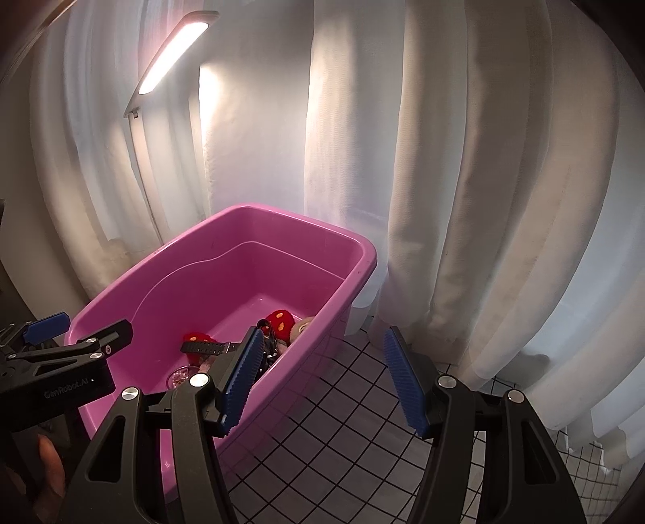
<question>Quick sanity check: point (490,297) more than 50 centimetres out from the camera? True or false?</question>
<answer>false</answer>
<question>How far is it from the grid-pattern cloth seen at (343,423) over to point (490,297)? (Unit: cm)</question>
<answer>about 25.4 centimetres</answer>
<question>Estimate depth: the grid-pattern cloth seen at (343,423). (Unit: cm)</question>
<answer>about 30.2 centimetres</answer>
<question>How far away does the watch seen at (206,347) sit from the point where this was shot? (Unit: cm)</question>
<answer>about 31.7 centimetres</answer>
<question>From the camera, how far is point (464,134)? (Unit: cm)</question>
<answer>about 17.6 centimetres</answer>
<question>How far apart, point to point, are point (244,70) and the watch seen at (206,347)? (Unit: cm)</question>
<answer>about 40.1 centimetres</answer>
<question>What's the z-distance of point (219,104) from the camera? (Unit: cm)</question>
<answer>about 27.0 centimetres</answer>
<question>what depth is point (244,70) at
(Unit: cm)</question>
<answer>about 24.9 centimetres</answer>
